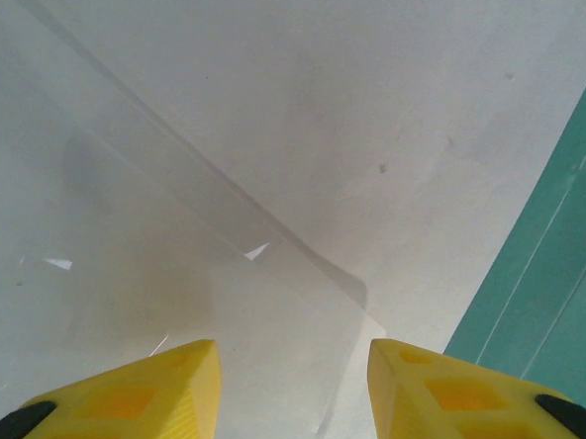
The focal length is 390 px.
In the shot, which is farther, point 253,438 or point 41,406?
point 253,438

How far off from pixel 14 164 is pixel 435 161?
94mm

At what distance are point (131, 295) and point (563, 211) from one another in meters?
0.125

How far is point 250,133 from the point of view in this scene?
0.276 feet

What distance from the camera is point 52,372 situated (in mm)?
99

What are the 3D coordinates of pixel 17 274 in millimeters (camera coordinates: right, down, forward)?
(-62, 12, 86)

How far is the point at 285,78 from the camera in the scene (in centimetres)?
8.1

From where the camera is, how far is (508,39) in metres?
0.089

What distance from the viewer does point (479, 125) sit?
97 mm

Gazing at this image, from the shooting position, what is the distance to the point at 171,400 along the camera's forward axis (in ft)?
0.210

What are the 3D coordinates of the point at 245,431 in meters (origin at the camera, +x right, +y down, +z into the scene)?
(-0.015, 0.069, 0.127)

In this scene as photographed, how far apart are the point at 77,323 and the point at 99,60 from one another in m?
0.062

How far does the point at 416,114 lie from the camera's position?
0.091 meters

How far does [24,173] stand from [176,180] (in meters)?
0.030

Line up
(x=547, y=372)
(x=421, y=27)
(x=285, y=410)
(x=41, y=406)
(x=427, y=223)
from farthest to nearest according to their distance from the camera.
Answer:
(x=547, y=372), (x=285, y=410), (x=427, y=223), (x=421, y=27), (x=41, y=406)

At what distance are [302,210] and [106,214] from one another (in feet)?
0.146

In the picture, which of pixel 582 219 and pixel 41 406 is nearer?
pixel 41 406

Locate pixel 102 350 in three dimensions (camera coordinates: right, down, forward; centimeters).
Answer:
(-4.9, 3.4, 10.0)

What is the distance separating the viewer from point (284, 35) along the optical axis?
77mm

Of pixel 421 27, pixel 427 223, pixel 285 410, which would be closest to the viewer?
pixel 421 27

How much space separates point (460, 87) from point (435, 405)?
2.73 inches

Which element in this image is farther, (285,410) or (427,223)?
(285,410)

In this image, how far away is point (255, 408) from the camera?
124 mm
